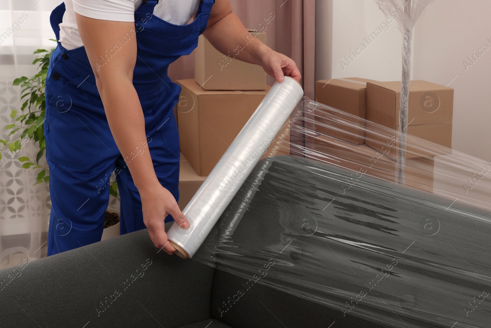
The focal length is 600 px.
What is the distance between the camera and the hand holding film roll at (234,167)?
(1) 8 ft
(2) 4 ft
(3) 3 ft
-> (2) 4 ft
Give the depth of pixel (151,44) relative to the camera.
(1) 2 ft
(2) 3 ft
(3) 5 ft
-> (3) 5 ft
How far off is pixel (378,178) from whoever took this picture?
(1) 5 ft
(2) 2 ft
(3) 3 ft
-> (1) 5 ft
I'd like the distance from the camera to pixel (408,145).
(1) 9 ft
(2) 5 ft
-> (2) 5 ft
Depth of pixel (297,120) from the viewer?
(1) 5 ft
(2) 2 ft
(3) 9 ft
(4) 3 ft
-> (1) 5 ft
